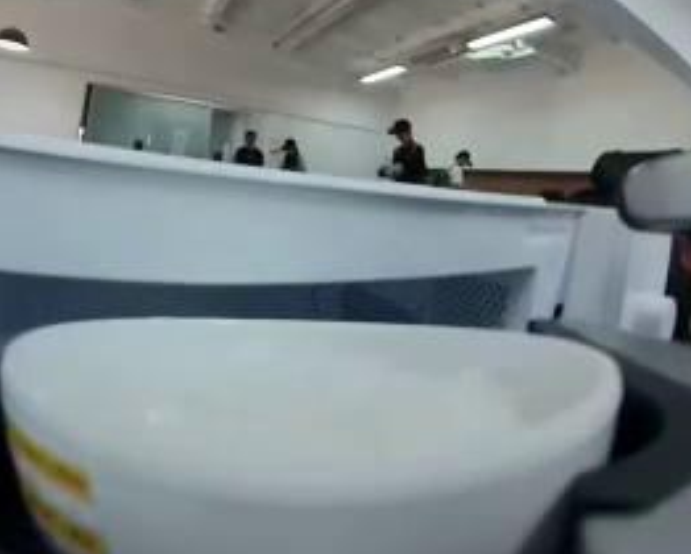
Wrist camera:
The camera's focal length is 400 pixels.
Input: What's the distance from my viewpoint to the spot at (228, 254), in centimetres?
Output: 12.2
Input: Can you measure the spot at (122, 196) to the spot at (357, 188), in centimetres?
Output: 7.7
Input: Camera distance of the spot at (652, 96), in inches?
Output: 155.9
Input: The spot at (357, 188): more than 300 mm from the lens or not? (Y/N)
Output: N
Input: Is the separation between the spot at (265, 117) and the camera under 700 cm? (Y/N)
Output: Y
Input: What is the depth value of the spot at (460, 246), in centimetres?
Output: 17.4
